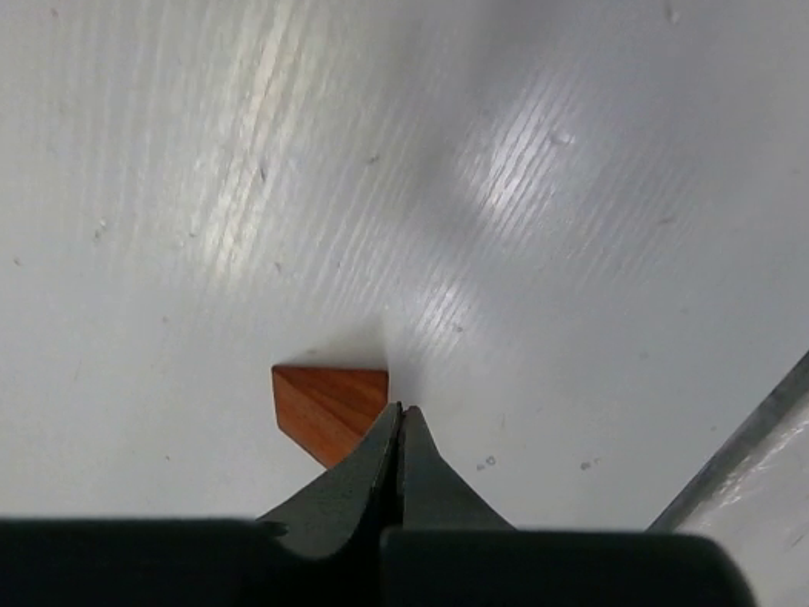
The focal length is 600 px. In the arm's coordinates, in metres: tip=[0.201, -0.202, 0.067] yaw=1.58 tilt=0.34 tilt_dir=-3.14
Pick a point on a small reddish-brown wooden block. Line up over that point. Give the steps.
Small reddish-brown wooden block: at (326, 407)
Where the gripper would land: (409, 300)
Gap right in the picture ≈ -0.029 m
Gap up in the picture ≈ -0.036 m
Picture right, in the arm's axes = (cos(yaw), sin(yaw)) = (cos(1.58), sin(1.58)) = (-0.009, 1.000)
Picture up, in the arm's axes = (-sin(yaw), cos(yaw)) = (-1.000, -0.009)
Move = gap right · picture right + gap up · picture up = -0.029 · (-0.009, 1.000) + (-0.036) · (-1.000, -0.009) = (0.036, -0.029) m
Target = tip + move = (0.201, -0.202) + (0.036, -0.029) = (0.237, -0.231) m
Distance to move = √(0.036² + (-0.029)²) = 0.046 m
Lined up to begin with (within 0.02 m)? 0.046 ≥ 0.02, so no
